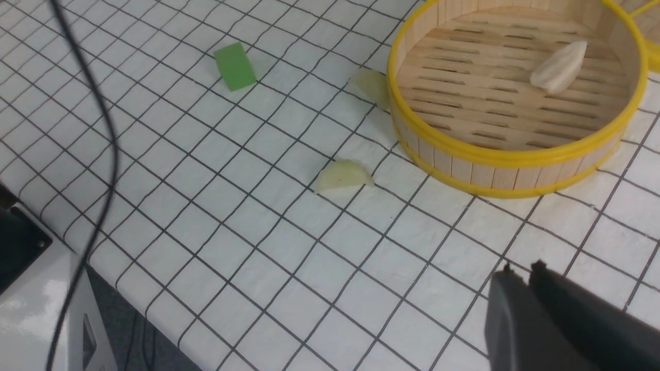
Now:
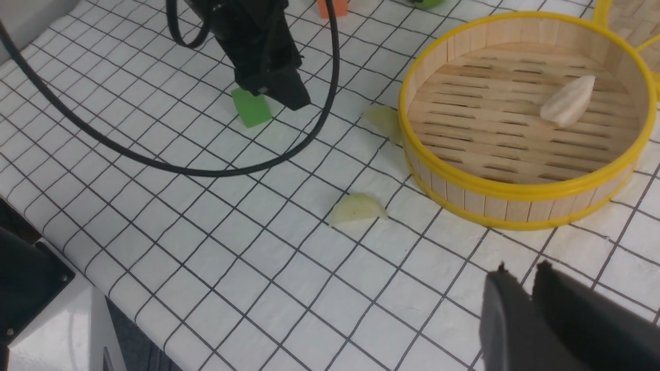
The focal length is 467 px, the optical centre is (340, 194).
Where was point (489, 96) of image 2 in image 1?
[479, 62]
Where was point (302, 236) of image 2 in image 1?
[287, 203]
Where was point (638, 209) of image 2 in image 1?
[624, 178]
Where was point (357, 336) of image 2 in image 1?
[341, 302]
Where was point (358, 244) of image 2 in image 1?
[343, 211]
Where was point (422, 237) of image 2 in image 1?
[408, 204]
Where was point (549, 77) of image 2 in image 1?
[541, 43]
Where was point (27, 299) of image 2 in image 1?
[4, 264]
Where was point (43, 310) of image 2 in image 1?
[21, 276]
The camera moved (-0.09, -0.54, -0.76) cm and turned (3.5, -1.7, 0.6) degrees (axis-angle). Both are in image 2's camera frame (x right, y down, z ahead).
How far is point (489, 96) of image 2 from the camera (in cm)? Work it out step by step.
Same point in image 1: (479, 62)
Lens distortion: small
Without the rotation = (479, 62) rotated by (-3.5, 1.7, -0.6) degrees = (491, 90)
Parallax in y = 90 - 96 = -6 px, too small to triangulate
Depth ≈ 48.4 cm
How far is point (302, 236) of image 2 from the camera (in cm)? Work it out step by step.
Same point in image 1: (287, 203)
Lens distortion: small
Without the rotation = (287, 203) rotated by (-3.5, 1.7, -0.6) degrees = (301, 232)
Parallax in y = 232 - 236 = -4 px, too small to triangulate
Depth ≈ 48.1 cm
